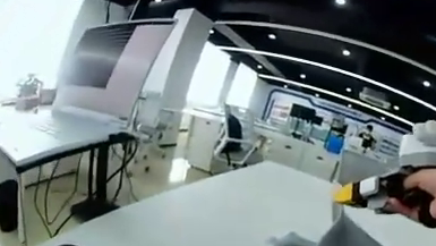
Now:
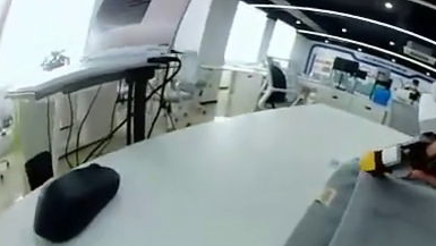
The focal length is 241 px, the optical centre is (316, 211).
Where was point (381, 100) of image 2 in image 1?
[334, 148]
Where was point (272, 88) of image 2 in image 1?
[228, 139]
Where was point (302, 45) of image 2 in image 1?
[262, 90]
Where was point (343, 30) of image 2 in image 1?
[302, 75]
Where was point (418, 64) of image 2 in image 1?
[373, 109]
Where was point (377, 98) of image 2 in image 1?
[331, 145]
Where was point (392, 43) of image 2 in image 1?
[349, 89]
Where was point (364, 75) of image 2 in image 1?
[319, 121]
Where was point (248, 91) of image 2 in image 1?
[206, 137]
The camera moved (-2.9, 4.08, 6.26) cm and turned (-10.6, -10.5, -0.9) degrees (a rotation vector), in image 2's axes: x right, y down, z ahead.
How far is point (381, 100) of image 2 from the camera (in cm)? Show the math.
Match in image 1: (334, 148)
Lens distortion: too large to triangulate
Estimated depth ≈ 310.7 cm
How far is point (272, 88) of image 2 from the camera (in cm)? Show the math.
Match in image 1: (228, 139)
Lens distortion: too large to triangulate
Estimated depth ≈ 203.9 cm
